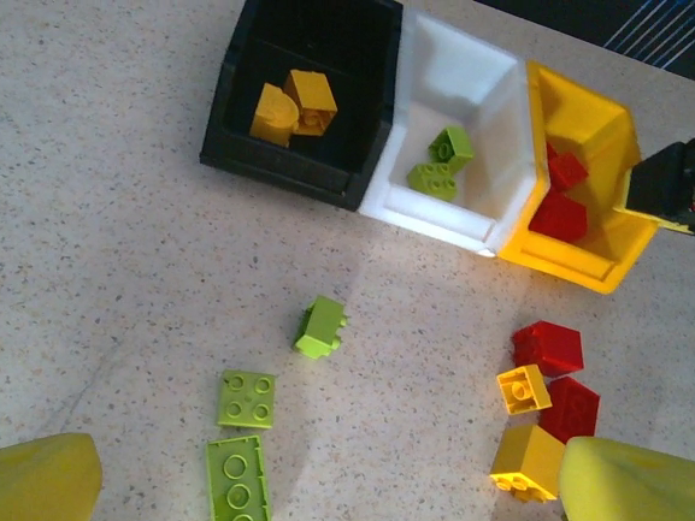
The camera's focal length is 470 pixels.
Prompt: Before grasping the long lime green plate near (239, 499), what lateral and vertical alignment move is needed? I need it in mm. Return JSON. Use signs: + is right and down.
Response: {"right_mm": -50, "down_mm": 154}

Prompt: To get the tool pointing straight at the white bin near (460, 78), which way do I go and by how much? I need it in mm. Return JSON. Count right and down as positive.
Response: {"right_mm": 119, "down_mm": -50}

Prompt: Left or right of the gripper: the yellow-orange bin near (563, 258)? Return JSON.
Response: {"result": "right"}

Prompt: What about the small lime green brick, within 500 mm of the jaw tips? Return JSON.
Response: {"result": true}

Prompt: What's the left-right separation from the fingertips to the square lime green plate near (246, 398)? I need it in mm. Return JSON. Count right as positive.
Response: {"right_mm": -49}

Prompt: Current distance from fingertips to the black bin near (298, 181)? I need it in mm. Return JSON.
Response: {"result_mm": 263}

Prompt: If the hand keeps moving straight where it points, how far until the fingertips are level with the long lime green plate near (239, 499)? I need it in mm. Return JSON.
Response: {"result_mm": 112}

Prompt: Suppose you drive the end effector forward by 200 mm. Would you still come up short of the white bin near (460, 78)? Return JSON.
Response: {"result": true}

